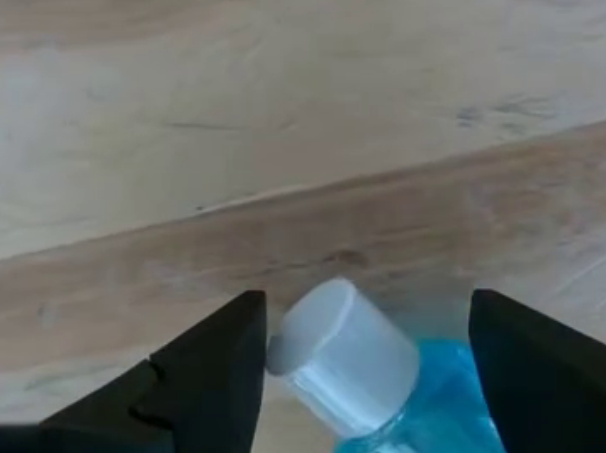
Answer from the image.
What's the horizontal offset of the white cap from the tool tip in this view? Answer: left: 0.5 centimetres
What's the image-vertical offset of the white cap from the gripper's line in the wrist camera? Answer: down: 0.3 centimetres
